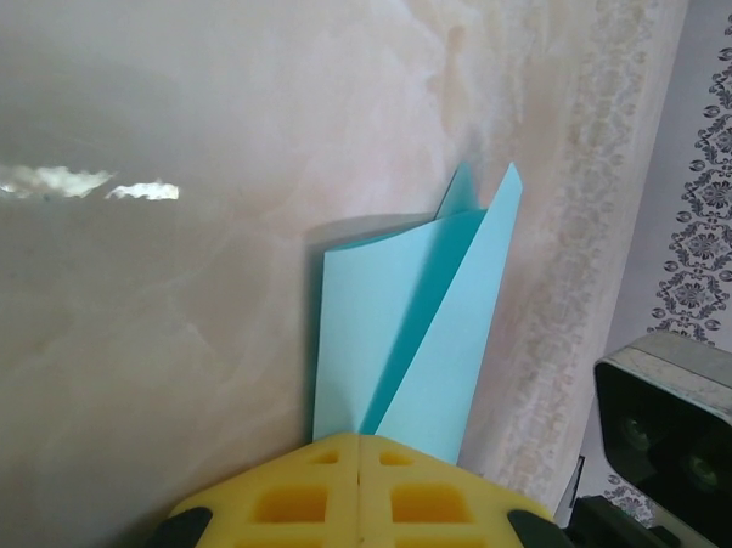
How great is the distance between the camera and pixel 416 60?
92mm

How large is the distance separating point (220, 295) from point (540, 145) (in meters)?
0.14

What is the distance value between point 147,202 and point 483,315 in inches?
4.48

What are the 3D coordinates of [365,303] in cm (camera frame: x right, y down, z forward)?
(0.0, 0.6, 9.4)

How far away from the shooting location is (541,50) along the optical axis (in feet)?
0.49

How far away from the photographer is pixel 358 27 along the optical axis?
7.6 cm

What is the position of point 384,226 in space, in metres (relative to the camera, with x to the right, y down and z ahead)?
(0.004, -0.009, 0.096)

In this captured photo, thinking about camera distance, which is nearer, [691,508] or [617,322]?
[691,508]

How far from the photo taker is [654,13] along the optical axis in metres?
0.32

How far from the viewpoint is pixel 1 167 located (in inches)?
1.61

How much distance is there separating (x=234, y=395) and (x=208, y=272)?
20mm

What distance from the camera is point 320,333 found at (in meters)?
0.08

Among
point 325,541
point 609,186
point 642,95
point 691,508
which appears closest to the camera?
point 325,541

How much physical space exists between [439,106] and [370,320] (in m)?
0.05

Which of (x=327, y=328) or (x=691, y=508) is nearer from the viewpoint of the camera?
(x=327, y=328)

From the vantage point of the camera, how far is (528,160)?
16.3cm

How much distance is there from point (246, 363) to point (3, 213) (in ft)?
0.12

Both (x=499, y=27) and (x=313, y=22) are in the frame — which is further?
(x=499, y=27)

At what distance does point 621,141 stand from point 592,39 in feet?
0.48

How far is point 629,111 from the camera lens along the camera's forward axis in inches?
12.72

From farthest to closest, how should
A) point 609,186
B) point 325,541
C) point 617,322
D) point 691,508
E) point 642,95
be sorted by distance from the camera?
point 617,322 > point 642,95 > point 609,186 > point 691,508 > point 325,541

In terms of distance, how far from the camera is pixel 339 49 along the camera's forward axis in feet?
0.24

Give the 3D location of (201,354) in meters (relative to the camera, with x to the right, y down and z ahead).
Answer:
(-0.022, 0.011, 0.064)
